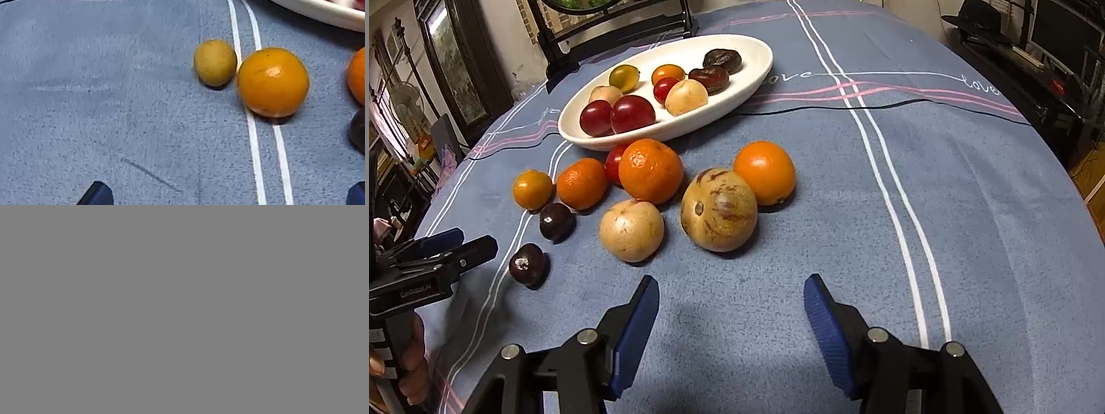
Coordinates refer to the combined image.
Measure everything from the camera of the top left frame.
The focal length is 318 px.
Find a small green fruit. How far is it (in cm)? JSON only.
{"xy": [214, 62], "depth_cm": 17.4}
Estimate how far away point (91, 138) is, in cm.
15.9
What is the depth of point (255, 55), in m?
0.158
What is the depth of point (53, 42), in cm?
20.2
